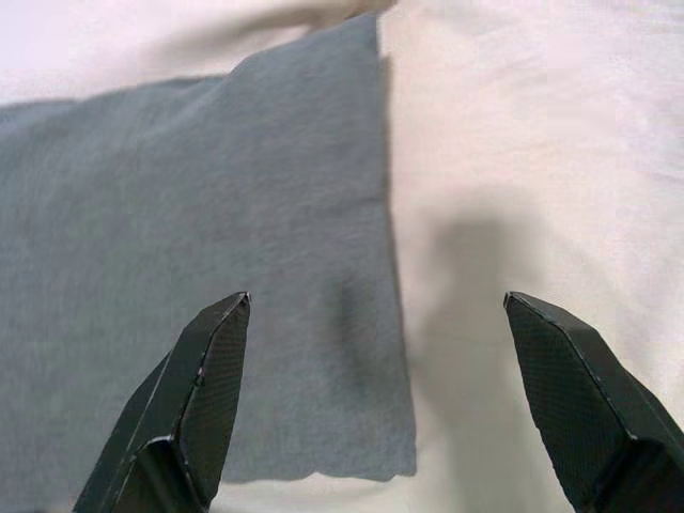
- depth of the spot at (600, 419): 7.3 centimetres
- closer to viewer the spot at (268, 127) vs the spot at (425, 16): The spot at (268, 127)
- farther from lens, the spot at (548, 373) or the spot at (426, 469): The spot at (426, 469)
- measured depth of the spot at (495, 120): 26.8 centimetres
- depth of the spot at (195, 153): 20.8 centimetres
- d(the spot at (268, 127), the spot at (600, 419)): 18.4 centimetres
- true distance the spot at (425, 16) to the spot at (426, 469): 29.0 centimetres
